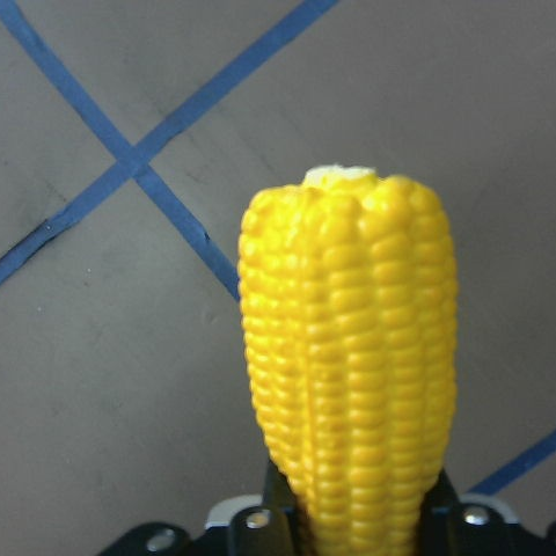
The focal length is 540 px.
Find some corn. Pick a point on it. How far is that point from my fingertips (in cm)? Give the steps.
Where the fingertips would meet: pixel (349, 472), depth ≈ 16.0 cm
Corn: pixel (345, 371), depth ≈ 11.0 cm
Ahead = object depth - fingertip depth = 11.0 - 16.0 = -5.0 cm
Right of the fingertips ≈ -0.4 cm
Down from the fingertips ≈ -3.9 cm
Total distance = √(ahead² + right² + down²) = √((-5.0)² + (-0.4)² + (-3.9)²) = 6.4 cm
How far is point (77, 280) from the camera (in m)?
0.264
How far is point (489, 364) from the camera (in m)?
0.261
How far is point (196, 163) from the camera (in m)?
0.255
